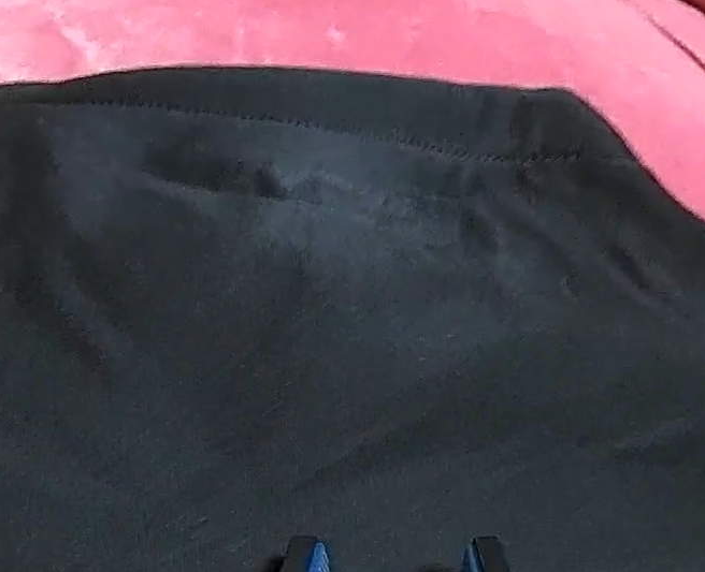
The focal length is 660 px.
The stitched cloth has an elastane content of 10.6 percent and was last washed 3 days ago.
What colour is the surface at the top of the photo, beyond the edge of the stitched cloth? Pink
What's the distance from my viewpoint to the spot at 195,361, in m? ~0.14 metres
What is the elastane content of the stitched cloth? 10.6 percent
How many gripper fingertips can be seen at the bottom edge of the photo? Two
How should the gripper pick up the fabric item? Pinch a fold of the cloth gently and lift it slowly so it doesn't slip or snag.
